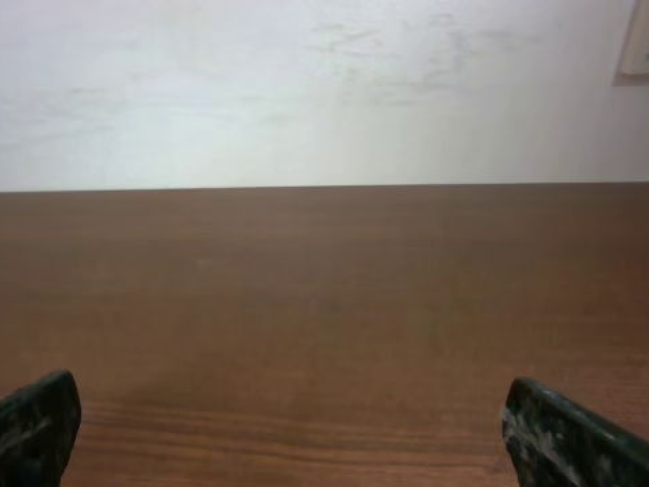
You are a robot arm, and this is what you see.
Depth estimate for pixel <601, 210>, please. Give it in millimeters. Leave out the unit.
541
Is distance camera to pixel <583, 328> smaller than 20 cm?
no
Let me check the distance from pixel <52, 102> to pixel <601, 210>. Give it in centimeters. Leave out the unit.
72.0
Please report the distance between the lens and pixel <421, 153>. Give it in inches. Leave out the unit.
23.6
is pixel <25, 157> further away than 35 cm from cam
yes
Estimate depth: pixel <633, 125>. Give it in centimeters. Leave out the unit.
57.4
